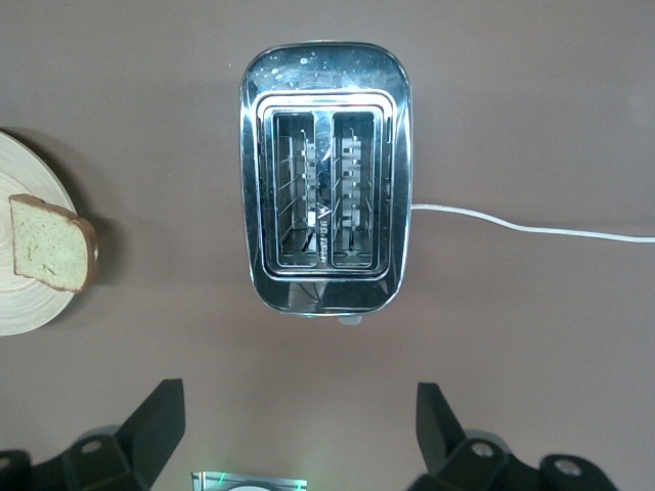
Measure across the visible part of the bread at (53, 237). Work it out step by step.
Real size ≈ 11.3 cm
Edge pixels: (53, 206), (53, 287)
Size in pixels = 287 − 206 = 81 px
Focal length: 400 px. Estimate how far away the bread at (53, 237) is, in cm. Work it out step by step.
Distance = focal length × real size / size in pixels = 400 × 11.3 / 81 = 55.8 cm
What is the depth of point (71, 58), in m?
0.511
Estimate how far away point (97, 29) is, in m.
0.500
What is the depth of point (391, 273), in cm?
37.6
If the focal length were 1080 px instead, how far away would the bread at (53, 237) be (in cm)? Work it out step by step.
Distance = focal length × real size / size in pixels = 1080 × 11.3 / 81 = 150.7 cm
